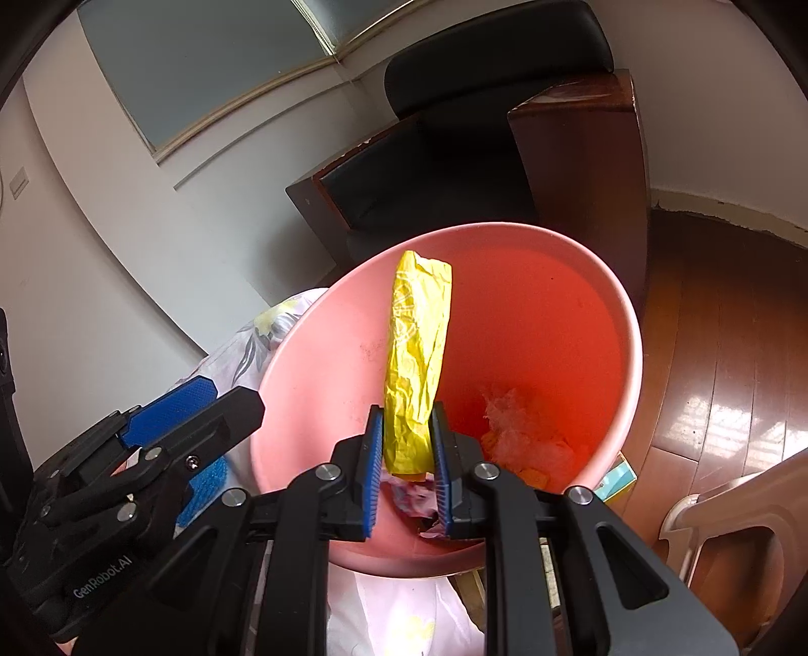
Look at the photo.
Q1. How wide is the yellow plastic wrapper at x=422, y=285, so I know how far to open the claw? [centimeters] Reply in plain English.
A1. Just about 2.0cm.

Q2. Is the round pink plastic bin at x=543, y=320 nearer to the camera than the yellow plastic wrapper at x=422, y=285, or the other way round? Reply in plain English.
A2. The yellow plastic wrapper is in front.

